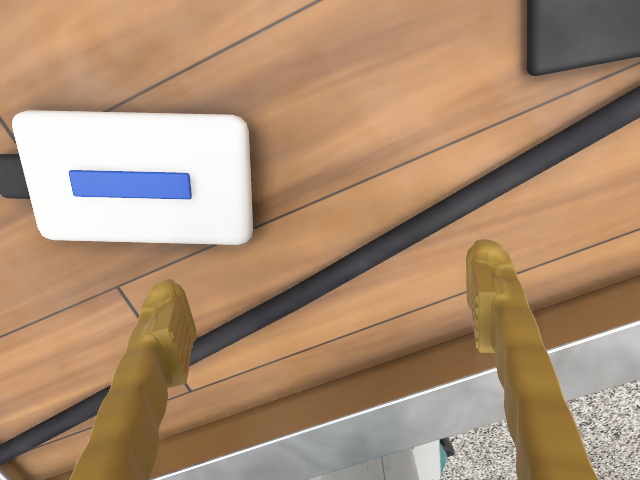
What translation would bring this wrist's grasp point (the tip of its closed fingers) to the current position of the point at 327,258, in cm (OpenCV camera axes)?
(0.2, -1.2, 5.5)

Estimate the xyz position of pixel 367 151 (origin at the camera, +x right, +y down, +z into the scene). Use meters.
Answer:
(0.026, -0.048, 0.208)

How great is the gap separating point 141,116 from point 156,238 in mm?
64

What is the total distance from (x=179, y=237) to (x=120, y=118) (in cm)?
6.6

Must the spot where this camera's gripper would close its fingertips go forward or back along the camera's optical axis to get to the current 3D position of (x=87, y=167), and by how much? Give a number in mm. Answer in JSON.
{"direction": "forward", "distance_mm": 20}

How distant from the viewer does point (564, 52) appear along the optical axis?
180 millimetres

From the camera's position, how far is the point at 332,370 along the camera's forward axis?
0.851 ft

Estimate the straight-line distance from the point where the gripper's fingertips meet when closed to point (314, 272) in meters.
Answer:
0.059

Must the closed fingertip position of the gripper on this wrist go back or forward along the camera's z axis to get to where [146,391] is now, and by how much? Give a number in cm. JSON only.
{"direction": "back", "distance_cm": 5.7}

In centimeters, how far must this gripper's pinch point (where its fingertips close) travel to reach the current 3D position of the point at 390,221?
6.9

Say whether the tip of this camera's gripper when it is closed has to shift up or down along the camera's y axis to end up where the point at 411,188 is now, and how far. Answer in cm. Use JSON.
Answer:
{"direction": "up", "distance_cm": 5.2}

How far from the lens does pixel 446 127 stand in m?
0.202

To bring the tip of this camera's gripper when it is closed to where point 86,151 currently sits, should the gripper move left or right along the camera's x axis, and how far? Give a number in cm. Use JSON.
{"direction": "left", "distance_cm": 12.0}

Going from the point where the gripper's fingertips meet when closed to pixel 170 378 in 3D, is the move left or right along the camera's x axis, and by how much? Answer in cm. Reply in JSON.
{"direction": "left", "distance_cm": 5.9}

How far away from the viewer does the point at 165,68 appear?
195mm

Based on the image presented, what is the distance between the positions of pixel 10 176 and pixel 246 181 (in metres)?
0.127

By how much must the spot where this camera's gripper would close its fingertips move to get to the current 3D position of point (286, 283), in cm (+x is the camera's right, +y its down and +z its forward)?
(-2.3, 0.4, 6.2)

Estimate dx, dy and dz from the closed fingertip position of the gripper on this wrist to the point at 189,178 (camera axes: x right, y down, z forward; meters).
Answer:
(-0.069, -0.055, 0.019)

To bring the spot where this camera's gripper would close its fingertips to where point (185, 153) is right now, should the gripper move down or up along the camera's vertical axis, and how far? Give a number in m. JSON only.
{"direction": "up", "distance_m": 0.067}

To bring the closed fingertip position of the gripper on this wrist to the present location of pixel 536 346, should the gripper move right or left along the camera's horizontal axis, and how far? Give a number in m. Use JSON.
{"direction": "right", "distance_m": 0.057}
